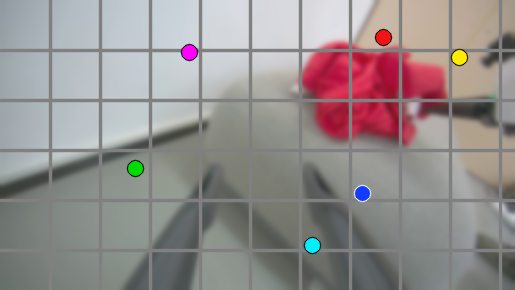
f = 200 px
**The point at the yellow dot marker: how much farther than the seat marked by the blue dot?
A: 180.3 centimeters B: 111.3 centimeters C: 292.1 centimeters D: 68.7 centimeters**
D

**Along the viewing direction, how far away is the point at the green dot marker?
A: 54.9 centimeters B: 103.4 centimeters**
A

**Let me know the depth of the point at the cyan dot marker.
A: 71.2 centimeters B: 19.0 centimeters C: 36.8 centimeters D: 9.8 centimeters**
C

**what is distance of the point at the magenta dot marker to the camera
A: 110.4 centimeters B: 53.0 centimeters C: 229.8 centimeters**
B

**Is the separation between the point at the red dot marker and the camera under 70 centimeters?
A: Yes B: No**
B

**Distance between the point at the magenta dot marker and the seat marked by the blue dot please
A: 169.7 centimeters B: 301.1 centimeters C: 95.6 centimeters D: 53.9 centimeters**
D

